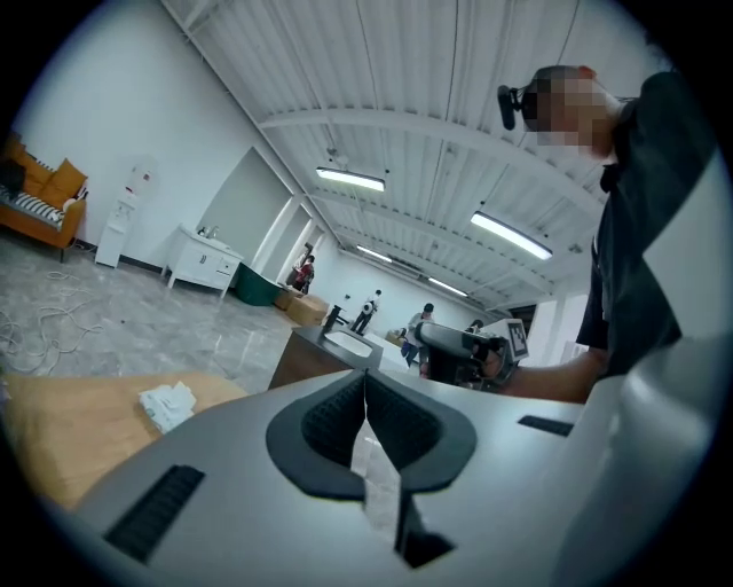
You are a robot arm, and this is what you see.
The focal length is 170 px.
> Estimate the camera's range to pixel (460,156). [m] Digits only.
1.48
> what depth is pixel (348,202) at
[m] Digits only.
3.41
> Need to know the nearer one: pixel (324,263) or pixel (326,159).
pixel (326,159)
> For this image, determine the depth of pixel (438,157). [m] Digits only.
1.65
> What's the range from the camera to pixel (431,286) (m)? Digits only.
4.60
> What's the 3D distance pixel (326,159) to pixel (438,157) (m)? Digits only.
1.85
